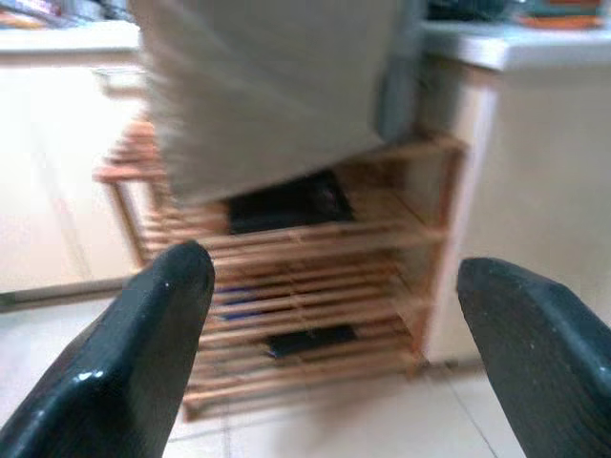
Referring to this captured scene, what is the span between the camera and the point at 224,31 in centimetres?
39.2

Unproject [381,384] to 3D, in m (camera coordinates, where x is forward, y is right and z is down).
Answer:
(0.914, 0.171, 0.366)

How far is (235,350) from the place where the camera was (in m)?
0.953

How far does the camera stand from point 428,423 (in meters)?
0.842

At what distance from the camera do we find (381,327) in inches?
37.91

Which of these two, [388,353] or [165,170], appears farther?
[388,353]

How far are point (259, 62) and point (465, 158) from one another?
39.2 cm

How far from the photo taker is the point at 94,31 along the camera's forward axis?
913 mm

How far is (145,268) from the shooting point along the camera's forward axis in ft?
0.269

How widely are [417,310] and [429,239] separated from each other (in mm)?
203

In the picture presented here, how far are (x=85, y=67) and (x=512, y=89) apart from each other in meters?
0.852

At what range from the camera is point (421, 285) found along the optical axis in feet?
2.750

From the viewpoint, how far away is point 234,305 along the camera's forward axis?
875mm

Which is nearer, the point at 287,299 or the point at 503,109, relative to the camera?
the point at 503,109

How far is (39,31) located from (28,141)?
0.246m

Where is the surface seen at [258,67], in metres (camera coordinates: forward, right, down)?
(0.421, -0.055, -0.175)

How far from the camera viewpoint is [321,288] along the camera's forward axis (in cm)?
90.0

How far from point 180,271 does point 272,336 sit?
859 mm

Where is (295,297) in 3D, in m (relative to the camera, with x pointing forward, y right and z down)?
(0.875, -0.030, 0.154)

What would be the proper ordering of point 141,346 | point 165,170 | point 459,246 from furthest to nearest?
point 459,246 → point 165,170 → point 141,346

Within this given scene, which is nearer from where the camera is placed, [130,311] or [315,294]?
[130,311]

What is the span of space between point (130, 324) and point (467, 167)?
66.5 centimetres

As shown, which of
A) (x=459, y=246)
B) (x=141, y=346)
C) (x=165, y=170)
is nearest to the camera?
(x=141, y=346)
